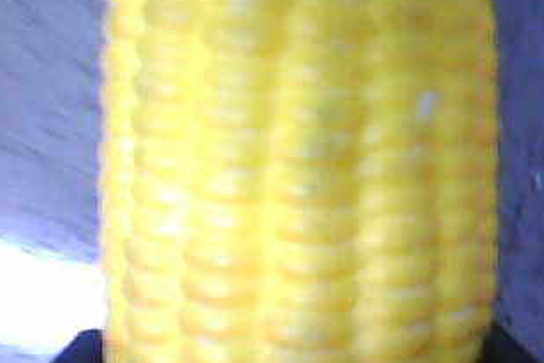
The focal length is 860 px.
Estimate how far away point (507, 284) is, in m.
0.228
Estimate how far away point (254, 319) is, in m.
0.085
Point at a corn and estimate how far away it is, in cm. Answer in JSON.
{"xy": [300, 96], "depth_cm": 8.3}
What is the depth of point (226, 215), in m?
0.085
